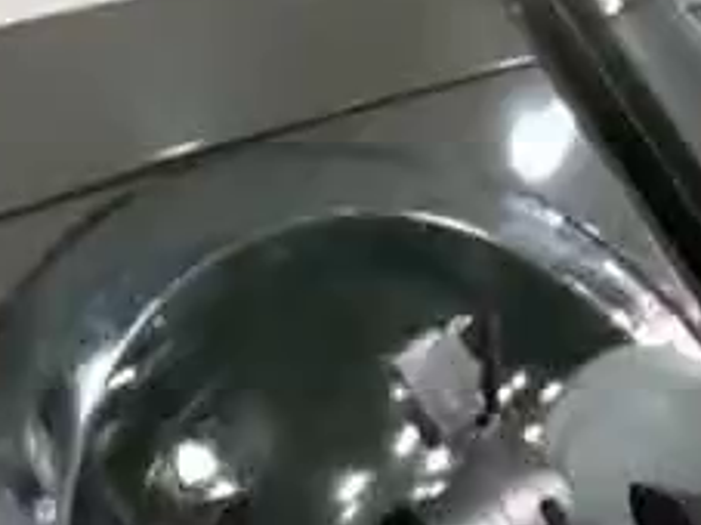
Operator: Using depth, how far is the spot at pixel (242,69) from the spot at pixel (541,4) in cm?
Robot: The distance is about 31.5cm.
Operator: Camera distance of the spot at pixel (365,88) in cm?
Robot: Its depth is about 78.3cm.
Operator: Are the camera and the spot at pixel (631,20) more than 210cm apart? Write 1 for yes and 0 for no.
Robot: 0
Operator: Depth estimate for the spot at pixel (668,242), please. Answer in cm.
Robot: Estimated at 83.5cm.
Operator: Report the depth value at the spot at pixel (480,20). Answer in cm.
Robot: It's roughly 86.1cm from the lens.
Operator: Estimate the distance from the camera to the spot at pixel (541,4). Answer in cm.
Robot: It's roughly 91.3cm from the lens.
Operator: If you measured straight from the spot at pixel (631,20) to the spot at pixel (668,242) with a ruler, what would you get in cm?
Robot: 19.3cm or so.
